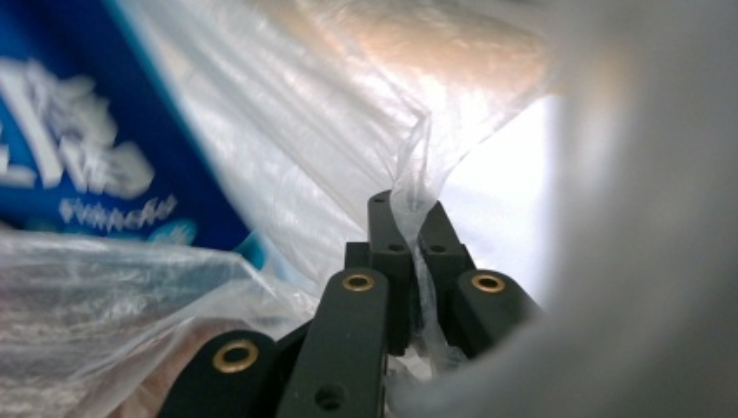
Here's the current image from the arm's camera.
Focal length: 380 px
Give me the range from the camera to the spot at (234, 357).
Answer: 2.3 inches.
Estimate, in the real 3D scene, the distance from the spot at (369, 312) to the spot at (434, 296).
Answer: 0.8 inches.
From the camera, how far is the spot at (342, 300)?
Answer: 2.6 inches.
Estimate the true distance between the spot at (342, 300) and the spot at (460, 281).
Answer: 0.9 inches.
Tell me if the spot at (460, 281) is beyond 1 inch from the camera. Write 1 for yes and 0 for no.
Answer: 1
